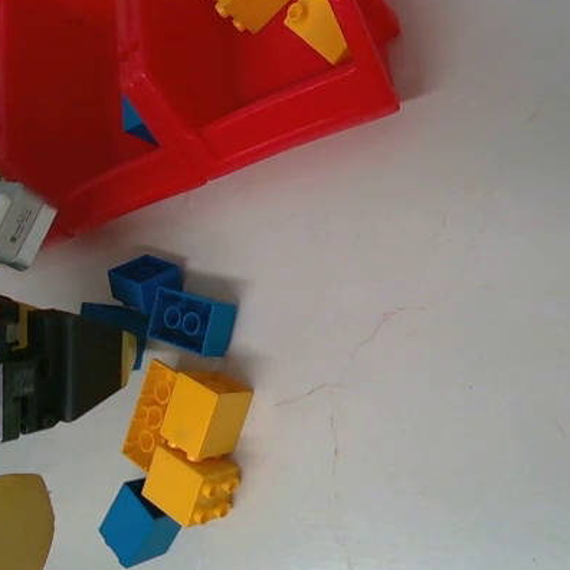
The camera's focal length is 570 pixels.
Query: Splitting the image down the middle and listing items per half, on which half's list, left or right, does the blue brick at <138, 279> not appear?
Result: right
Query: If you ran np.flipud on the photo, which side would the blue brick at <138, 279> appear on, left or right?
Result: left
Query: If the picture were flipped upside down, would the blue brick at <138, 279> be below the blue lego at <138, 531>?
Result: yes
